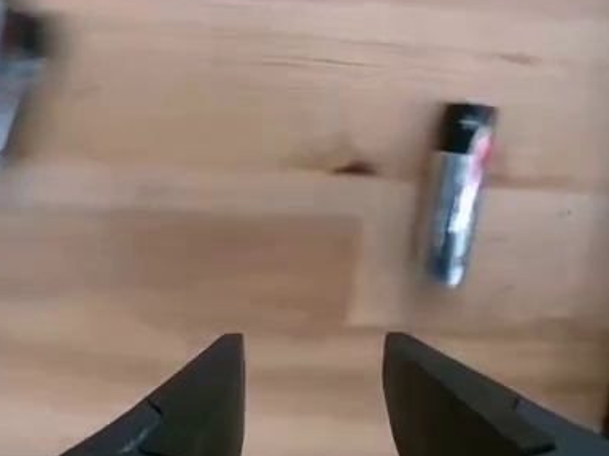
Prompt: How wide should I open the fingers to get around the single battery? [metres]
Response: 0.014m

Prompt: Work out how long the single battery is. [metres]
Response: 0.052m

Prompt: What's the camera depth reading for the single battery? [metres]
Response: 0.148m

